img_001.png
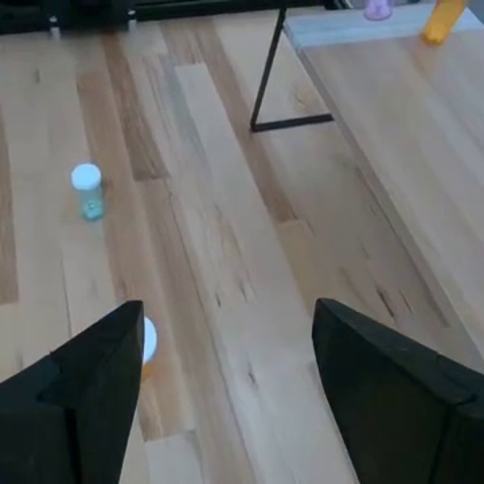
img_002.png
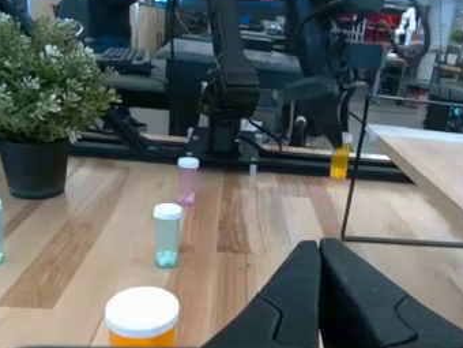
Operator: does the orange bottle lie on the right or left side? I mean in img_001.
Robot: right
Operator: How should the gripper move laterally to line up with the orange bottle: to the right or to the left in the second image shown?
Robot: left
